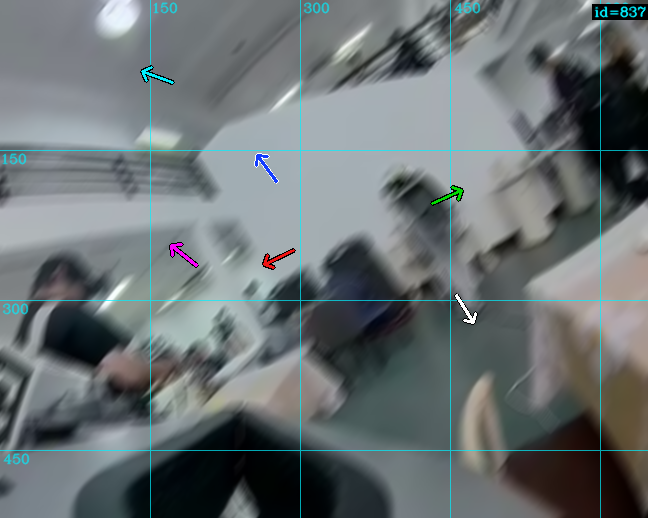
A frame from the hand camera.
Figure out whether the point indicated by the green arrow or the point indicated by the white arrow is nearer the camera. the point indicated by the white arrow
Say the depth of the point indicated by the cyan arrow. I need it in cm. approximately 303 cm
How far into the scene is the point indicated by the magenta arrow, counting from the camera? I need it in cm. approximately 375 cm
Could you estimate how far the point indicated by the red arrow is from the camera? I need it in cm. approximately 388 cm
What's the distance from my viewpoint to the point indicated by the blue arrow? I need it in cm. approximately 366 cm
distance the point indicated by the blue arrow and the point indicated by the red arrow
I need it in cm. approximately 164 cm
